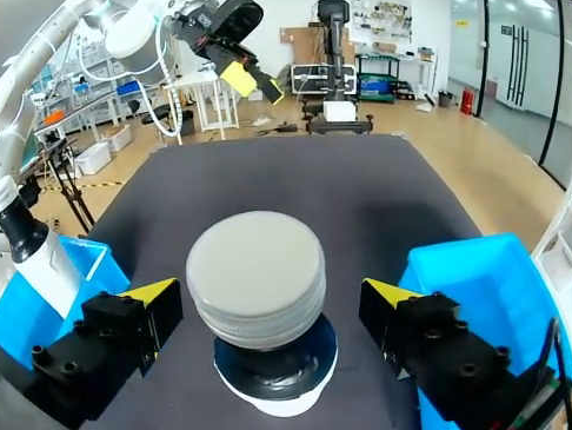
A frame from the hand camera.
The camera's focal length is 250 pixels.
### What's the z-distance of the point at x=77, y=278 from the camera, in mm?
It's about 197 mm away.

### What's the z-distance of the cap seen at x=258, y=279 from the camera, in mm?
It's about 62 mm away.

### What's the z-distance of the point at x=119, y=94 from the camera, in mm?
It's about 3186 mm away.

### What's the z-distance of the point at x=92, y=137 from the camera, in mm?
It's about 2913 mm away.

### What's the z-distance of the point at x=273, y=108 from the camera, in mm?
It's about 3162 mm away.

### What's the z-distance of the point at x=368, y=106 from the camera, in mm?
It's about 3104 mm away.

